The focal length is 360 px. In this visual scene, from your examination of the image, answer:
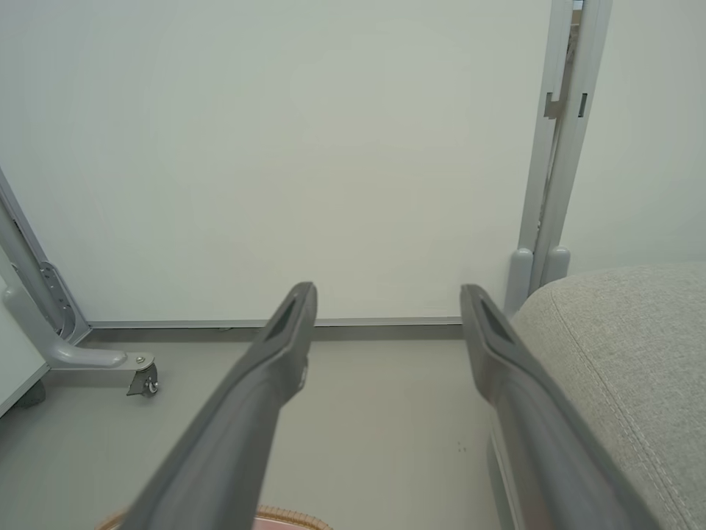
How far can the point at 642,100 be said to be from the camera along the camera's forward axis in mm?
516

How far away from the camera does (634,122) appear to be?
53.3cm

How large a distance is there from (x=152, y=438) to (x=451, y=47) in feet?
2.679

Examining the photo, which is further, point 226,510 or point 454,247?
point 454,247

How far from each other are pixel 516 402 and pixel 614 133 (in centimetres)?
65.4

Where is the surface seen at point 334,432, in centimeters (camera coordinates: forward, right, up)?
(63.1, -3.2, -29.1)

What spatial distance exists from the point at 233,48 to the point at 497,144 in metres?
0.434

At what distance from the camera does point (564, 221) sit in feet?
2.045

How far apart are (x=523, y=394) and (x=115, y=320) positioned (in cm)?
96.4

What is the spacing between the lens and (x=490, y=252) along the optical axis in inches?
26.20

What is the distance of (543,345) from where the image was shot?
352mm

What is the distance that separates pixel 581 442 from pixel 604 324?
1.045ft

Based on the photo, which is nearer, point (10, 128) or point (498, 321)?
point (498, 321)

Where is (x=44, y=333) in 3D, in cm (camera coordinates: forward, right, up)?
(70.9, -59.0, -13.0)

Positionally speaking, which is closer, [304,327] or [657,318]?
[304,327]

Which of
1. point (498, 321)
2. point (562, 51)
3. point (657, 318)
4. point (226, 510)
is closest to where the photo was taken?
point (226, 510)

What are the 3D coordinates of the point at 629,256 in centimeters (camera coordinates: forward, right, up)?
(63.9, 51.9, 1.6)

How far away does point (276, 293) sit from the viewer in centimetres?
75.8

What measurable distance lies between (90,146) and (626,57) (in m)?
0.874

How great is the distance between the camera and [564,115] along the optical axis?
54.6 centimetres

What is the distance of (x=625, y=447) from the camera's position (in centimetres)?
23.5

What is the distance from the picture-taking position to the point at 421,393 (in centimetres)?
67.8

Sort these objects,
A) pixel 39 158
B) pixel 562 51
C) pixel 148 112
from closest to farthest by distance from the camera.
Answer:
pixel 562 51, pixel 148 112, pixel 39 158
